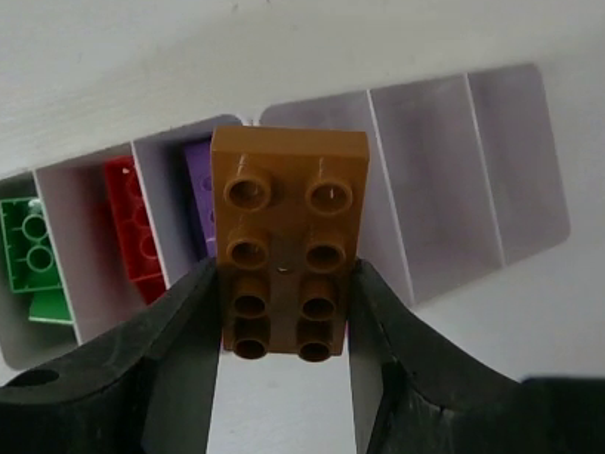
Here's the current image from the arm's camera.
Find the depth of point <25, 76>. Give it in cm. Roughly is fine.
The camera is 34 centimeters from point <25, 76>.
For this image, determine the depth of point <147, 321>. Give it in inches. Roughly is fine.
Point <147, 321> sits about 4 inches away.
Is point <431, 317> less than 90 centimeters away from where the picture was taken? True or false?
true
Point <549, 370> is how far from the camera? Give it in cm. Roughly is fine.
37 centimeters, roughly.
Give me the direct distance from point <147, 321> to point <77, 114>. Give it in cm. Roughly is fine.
roughly 27 centimeters
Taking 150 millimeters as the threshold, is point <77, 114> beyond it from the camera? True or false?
true
